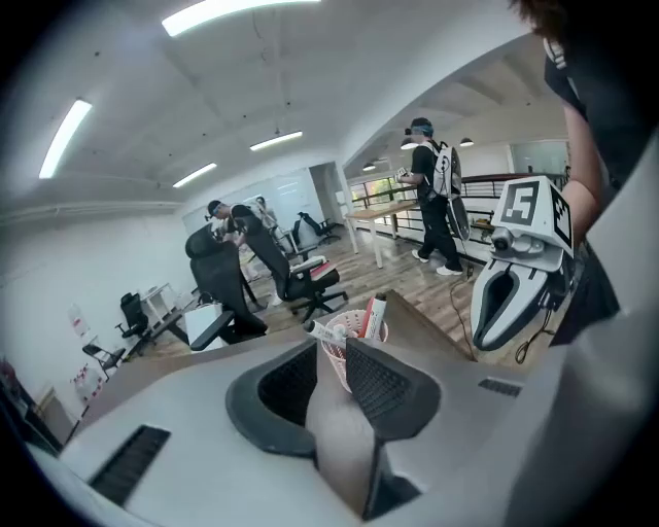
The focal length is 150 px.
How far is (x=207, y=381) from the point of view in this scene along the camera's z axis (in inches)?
9.81

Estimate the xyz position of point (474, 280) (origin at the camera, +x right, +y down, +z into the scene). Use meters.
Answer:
(1.535, 0.187, 1.313)

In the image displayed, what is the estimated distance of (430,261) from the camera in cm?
194.0

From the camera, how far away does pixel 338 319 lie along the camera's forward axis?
0.22m

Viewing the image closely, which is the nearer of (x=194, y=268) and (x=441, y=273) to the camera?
(x=194, y=268)

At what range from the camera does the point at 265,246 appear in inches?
48.86

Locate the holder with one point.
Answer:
[360,329]

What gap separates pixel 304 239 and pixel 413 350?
4.61 meters

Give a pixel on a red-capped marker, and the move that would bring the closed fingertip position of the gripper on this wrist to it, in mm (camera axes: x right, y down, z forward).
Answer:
(376,314), offset (50, 12, 77)

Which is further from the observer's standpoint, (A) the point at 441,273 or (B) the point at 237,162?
(B) the point at 237,162

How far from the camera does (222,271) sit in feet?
2.69

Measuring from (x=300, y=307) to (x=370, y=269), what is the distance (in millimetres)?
1176

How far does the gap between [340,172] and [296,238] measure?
2490mm

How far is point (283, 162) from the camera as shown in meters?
3.98

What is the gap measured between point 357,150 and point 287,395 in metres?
4.50

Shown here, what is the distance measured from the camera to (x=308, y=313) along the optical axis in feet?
5.02

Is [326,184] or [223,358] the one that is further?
[326,184]

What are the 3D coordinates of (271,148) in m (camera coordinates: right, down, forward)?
(-1.705, -3.295, 3.722)

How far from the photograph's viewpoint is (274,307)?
2.06m
